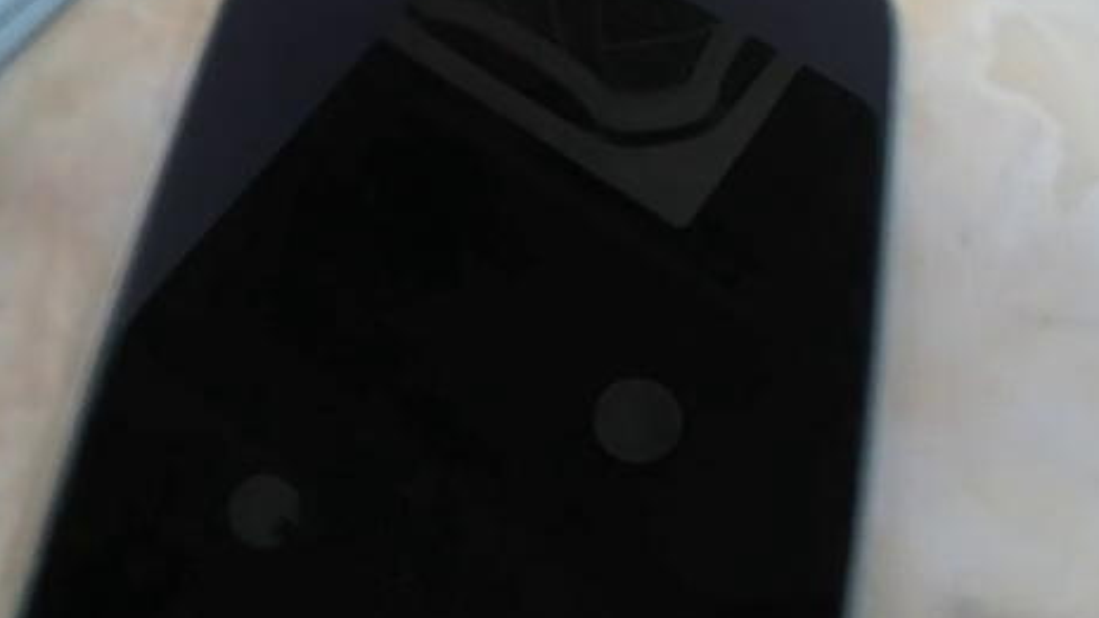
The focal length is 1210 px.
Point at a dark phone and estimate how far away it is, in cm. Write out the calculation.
Location: (503, 353)
Edge pixels: (123, 283), (872, 358)
Span in the image = √((872 - 123)² + (358 - 283)²) = 753 px
Actual span ≈ 7.0 cm
Depth = focal length × actual span / span in the image = 1210 × 7.0 / 753 = 11.2 cm
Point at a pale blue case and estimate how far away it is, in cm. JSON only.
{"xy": [1, 20], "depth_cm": 12.9}
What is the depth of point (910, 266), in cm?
11.7
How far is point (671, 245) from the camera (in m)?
0.11
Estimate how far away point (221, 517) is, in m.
0.10
